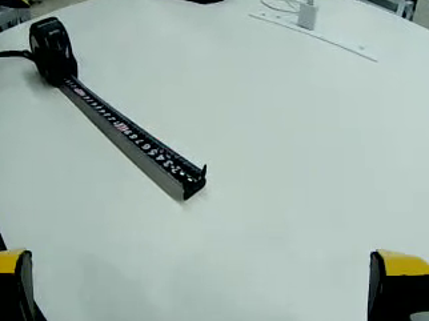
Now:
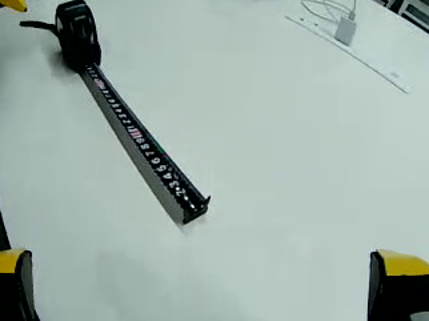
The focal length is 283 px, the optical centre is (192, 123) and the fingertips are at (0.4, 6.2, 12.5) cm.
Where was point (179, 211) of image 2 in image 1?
[178, 186]
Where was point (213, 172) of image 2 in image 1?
[208, 154]
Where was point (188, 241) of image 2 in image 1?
[190, 217]
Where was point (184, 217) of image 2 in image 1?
[184, 192]
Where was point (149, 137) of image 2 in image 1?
[136, 128]
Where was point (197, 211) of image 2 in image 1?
[196, 183]
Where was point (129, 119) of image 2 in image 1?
[114, 116]
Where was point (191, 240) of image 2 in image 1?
[193, 216]
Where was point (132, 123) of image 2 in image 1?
[117, 119]
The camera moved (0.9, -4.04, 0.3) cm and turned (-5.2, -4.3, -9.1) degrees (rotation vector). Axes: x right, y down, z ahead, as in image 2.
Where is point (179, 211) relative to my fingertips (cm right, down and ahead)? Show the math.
Match in image 1: (178, 186)
Lens distortion: small
With the camera's turn undone = (178, 186) rotated by (5.2, 4.3, 9.1) degrees = (192, 158)
Parallax in y = 158 - 211 = -53 px
Pixels from centre = 158 - 123 = 35 px
Depth = (focal length * move down - pixels from centre * move ahead) / parallax = (283 * (-4.04) - 35 * 0.3) / (-53) = (-1143.32 - 10.5) / (-53) = -1153.82 / (-53) = 21.8 cm
Right of the camera ≈ -1.0 cm
Down from the camera ≈ 7.0 cm
From the fingertips = (right, down, depth) - fingertips = (-1.0, 7.0, 21.8) - (0.4, 6.2, 12.5) = (-1.4, 0.8, 9.3) cm
If I closed now, would that point be between the fingertips? no
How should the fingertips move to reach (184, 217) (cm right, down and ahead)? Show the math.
Match in image 1: (184, 192)
Lens distortion: small
With the camera's turn undone = (184, 192) rotated by (5.2, 4.3, 9.1) degrees = (197, 165)
Parallax in y = 165 - 217 = -52 px
Pixels from centre = 165 - 123 = 42 px
Depth = (focal length * move down - pixels from centre * move ahead) / parallax = (283 * (-4.04) - 42 * 0.3) / (-52) = (-1143.32 - 12.6) / (-52) = -1155.92 / (-52) = 22.2 cm
Right of the camera ≈ -0.6 cm
Down from the camera ≈ 7.7 cm
From the fingertips = (right, down, depth) - fingertips = (-0.6, 7.7, 22.2) - (0.4, 6.2, 12.5) = (-1.0, 1.5, 9.7) cm
If I closed now, would that point be between the fingertips? no
